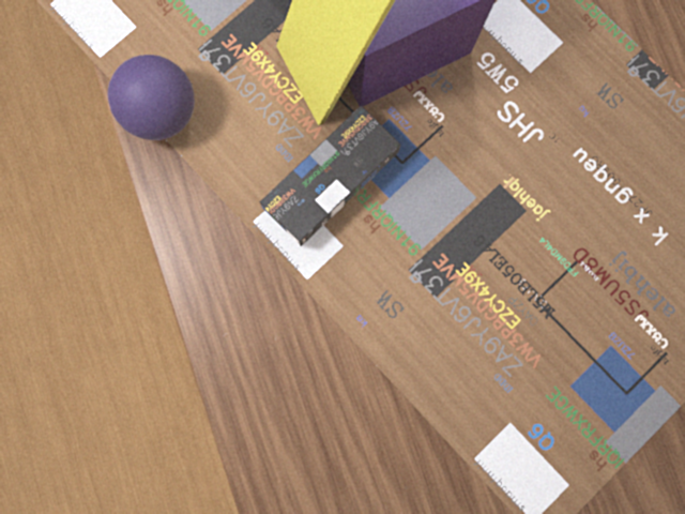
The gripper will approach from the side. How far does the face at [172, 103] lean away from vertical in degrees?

39°

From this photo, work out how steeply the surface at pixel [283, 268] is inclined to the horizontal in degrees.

6°

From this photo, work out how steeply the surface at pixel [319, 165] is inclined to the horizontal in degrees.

0°

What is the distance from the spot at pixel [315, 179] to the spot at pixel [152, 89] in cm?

14.0 cm

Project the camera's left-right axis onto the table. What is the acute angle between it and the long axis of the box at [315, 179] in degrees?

45°

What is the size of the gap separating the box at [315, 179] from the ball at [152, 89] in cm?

8.6 cm

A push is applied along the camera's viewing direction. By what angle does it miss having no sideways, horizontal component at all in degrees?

8°

